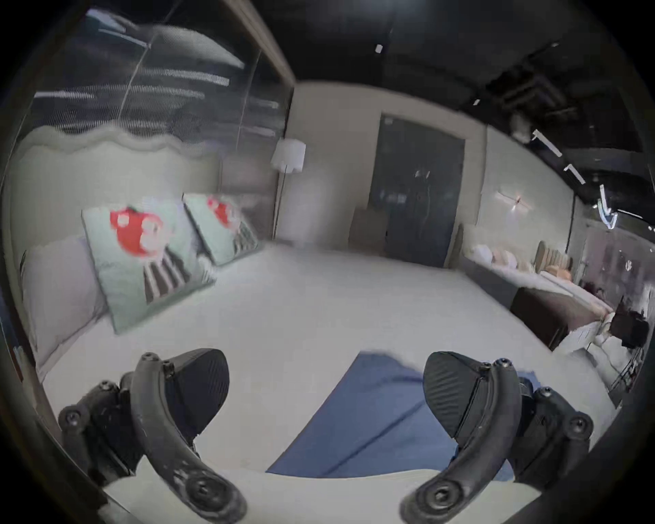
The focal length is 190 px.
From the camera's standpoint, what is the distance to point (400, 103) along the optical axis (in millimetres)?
2168

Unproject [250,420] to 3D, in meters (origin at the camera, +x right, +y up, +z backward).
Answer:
(-0.131, -0.269, -0.239)

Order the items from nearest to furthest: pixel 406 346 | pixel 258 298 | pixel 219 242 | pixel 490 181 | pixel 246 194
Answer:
pixel 406 346
pixel 258 298
pixel 219 242
pixel 246 194
pixel 490 181

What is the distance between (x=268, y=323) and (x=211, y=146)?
4.668 feet

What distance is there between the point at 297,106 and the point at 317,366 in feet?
10.790

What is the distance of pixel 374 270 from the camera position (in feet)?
3.545

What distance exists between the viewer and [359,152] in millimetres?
2491

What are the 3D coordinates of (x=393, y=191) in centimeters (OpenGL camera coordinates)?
(94.8, 103.0, -261.7)

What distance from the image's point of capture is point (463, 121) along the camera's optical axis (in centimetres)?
210.3

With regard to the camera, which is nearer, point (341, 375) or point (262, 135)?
point (341, 375)

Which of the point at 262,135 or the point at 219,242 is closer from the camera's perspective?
the point at 219,242

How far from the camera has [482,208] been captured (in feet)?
8.157

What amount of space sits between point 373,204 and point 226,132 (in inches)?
82.90

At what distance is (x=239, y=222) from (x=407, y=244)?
2515mm

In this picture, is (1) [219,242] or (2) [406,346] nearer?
(2) [406,346]

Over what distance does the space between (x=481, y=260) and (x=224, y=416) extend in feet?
9.882

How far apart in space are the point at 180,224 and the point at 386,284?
93.4 cm

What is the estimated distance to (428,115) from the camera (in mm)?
2173

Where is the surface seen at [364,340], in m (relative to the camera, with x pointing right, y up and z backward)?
(0.100, -0.214, -0.495)

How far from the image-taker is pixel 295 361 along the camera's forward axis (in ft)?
1.297

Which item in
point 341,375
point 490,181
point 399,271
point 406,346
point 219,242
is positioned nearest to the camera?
point 341,375

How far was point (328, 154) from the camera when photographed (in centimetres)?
252.8

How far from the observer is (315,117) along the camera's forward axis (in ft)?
7.795
